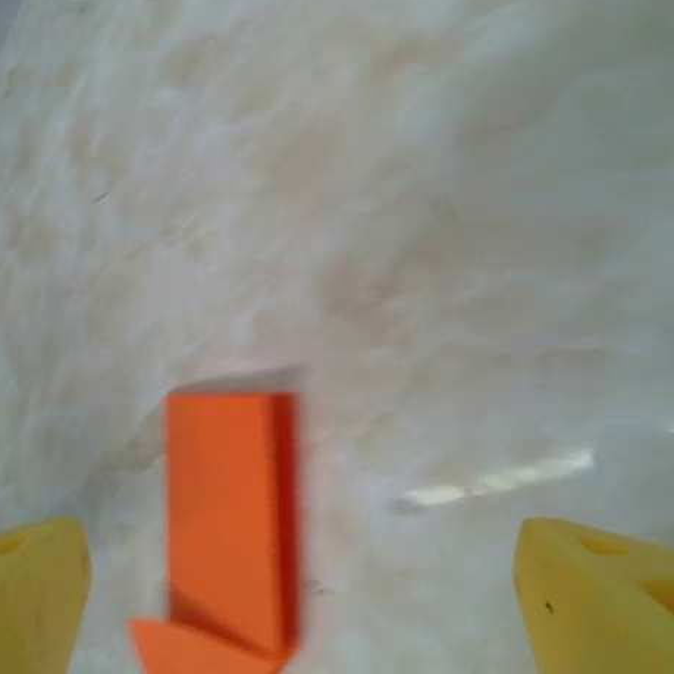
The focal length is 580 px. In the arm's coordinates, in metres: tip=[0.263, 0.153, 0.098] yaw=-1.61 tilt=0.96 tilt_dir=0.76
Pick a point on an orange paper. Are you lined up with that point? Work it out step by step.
Orange paper: pixel (232, 623)
Where the gripper would land, going straight down: (537, 492)
Gap right in the picture: about -0.131 m
Gap up in the picture: about -0.063 m
Picture right, in the arm's axes = (cos(yaw), sin(yaw)) = (cos(-1.61), sin(-1.61)) = (-0.039, -0.999)
Picture up, in the arm's axes = (-sin(yaw), cos(yaw)) = (0.999, -0.039)
Move = gap right * picture right + gap up * picture up = -0.131 * (-0.039, -0.999) + (-0.063) * (0.999, -0.039) = (-0.058, 0.133) m
Target = tip + move = (0.263, 0.153) + (-0.058, 0.133) = (0.205, 0.286) m
Length of the move = sqrt((-0.058)^2 + 0.133^2) = 0.145 m
Lined up (within 0.02 m)? 0.145 >= 0.02, so no
